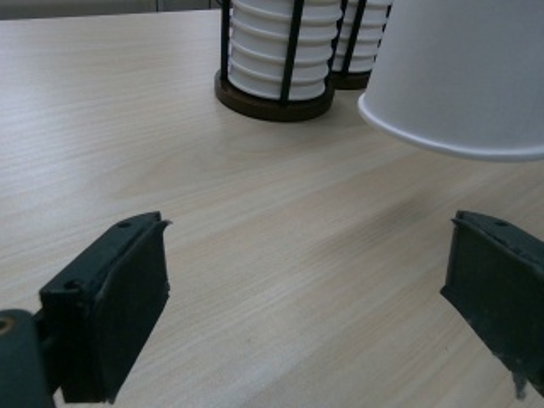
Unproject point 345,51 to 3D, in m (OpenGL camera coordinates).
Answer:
(0.070, 0.144, -0.346)

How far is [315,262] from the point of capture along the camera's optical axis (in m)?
0.192

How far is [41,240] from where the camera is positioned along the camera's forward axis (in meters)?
0.183

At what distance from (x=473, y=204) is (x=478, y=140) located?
12.4 cm

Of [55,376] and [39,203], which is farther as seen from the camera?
[39,203]

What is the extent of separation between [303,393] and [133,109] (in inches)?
9.54

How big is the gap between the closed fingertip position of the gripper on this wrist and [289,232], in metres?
0.093

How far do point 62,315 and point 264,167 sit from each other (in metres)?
0.195

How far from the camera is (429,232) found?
219 mm

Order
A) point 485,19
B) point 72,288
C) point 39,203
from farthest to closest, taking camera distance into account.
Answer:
1. point 39,203
2. point 485,19
3. point 72,288

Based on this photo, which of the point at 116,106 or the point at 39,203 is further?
the point at 116,106

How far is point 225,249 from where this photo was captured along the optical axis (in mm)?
192

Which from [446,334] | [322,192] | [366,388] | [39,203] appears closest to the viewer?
[366,388]

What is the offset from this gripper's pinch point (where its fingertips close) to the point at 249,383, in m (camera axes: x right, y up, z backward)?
(-0.020, -0.061, -0.028)

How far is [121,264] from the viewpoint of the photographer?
2.88 inches

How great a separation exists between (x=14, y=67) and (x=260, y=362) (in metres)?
0.338

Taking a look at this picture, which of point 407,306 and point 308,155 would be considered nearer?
point 407,306

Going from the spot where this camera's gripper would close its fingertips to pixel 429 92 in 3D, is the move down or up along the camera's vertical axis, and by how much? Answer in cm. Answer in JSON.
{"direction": "up", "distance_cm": 5.0}

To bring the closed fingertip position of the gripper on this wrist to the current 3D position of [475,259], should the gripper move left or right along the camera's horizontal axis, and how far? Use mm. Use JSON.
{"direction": "right", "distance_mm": 36}

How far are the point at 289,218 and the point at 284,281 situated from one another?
0.046 m

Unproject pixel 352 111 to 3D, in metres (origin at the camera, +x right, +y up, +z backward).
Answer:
(0.073, 0.083, -0.331)

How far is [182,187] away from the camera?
0.737 feet

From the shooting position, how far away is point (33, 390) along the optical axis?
4.7 centimetres

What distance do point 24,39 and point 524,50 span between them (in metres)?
0.435

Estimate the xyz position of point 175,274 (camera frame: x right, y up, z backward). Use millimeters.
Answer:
(-46, -34, -176)

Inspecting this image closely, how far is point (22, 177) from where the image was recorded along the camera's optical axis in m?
0.216

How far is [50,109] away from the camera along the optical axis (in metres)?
0.277
